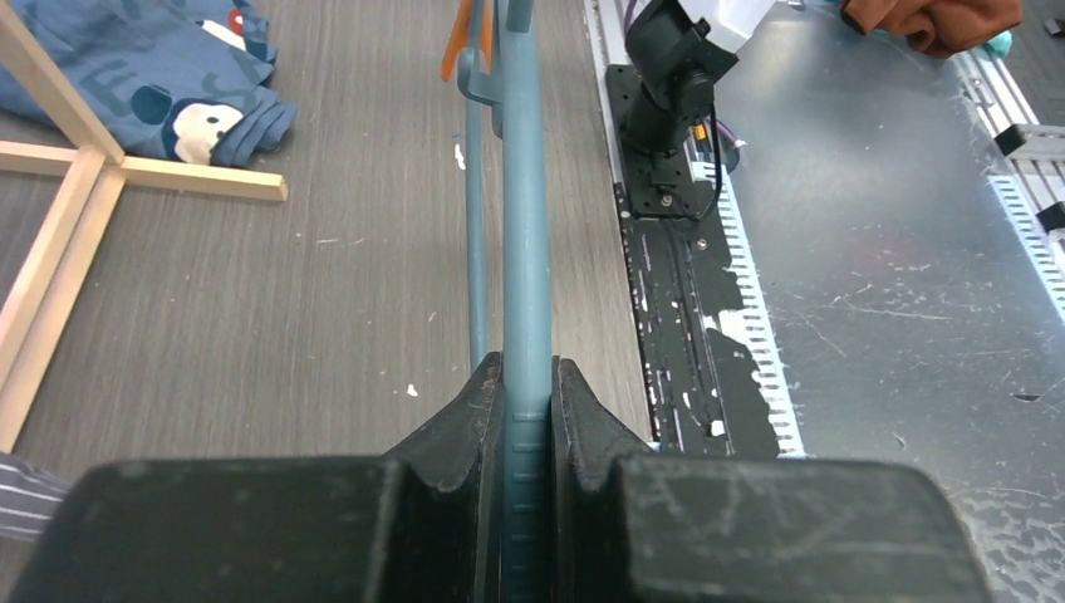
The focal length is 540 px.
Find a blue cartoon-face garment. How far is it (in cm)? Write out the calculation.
Position in the image: (194, 119)
Edges: (174, 160), (190, 99)
Span in the image = sqrt((190 - 174)**2 + (160 - 99)**2) = 63 px
Actual span ~ 5.4 cm
Depth = focal length * actual span / span in the image = 540 * 5.4 / 63 = 46.3 cm
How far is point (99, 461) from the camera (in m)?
0.371
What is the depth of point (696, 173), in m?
0.558
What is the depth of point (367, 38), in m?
0.576
